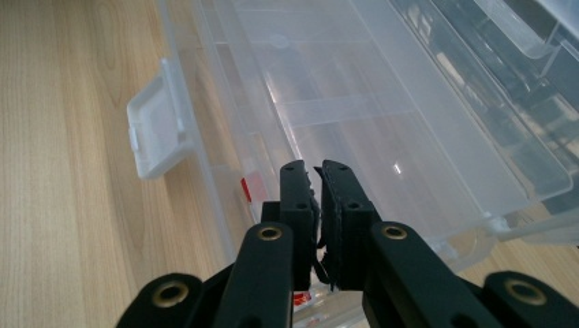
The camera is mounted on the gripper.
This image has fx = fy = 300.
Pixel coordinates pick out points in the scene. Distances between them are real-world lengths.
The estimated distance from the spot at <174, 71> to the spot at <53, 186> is 0.138 m.
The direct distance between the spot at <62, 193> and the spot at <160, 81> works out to 0.120 m.
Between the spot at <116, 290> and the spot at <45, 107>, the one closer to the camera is the spot at <116, 290>.
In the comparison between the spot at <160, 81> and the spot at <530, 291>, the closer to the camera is the spot at <530, 291>.
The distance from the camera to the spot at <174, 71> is 0.195 m.
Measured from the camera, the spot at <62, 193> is 0.230 m away.
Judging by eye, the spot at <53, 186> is 0.231 m from the camera.
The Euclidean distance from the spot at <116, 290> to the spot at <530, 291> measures 0.237 m.
